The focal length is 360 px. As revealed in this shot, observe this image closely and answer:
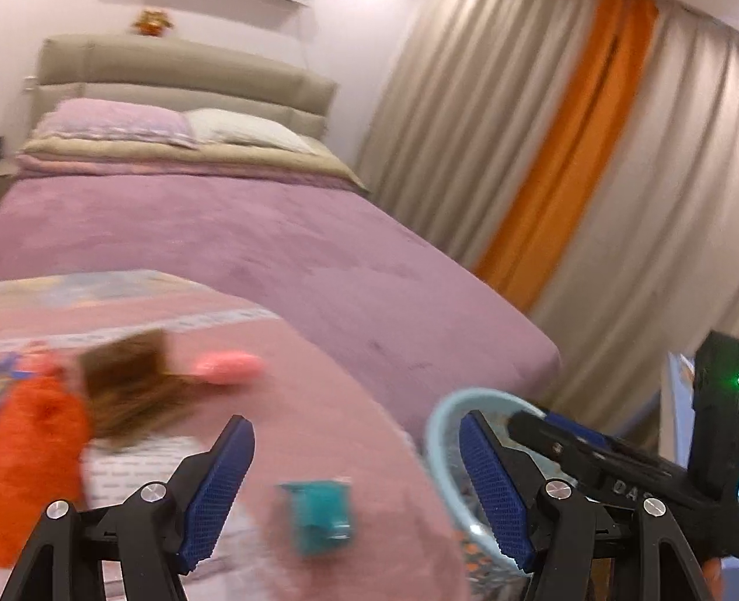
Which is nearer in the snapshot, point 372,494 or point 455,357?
point 372,494

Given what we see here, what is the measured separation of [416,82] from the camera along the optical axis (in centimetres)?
218.1

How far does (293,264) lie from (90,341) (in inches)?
28.05

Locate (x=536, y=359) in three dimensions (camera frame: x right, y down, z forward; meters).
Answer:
(0.548, 0.184, 1.074)

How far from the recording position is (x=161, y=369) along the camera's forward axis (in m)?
0.24

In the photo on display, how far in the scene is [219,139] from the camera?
1.41 meters

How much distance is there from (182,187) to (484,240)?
1546 millimetres

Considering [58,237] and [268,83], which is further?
[268,83]

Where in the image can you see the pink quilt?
(265, 362)

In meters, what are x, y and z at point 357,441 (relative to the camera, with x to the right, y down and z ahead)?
(-0.010, 0.117, 0.284)

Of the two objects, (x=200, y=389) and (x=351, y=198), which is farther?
(x=351, y=198)

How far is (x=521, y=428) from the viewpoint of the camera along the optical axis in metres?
0.18

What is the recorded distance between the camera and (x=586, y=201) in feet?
5.13

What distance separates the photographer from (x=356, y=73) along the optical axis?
2.29m

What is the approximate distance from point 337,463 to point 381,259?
99.6 cm

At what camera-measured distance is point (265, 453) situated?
0.24 metres

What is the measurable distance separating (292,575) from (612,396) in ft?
6.01

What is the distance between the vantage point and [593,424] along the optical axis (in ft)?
5.01
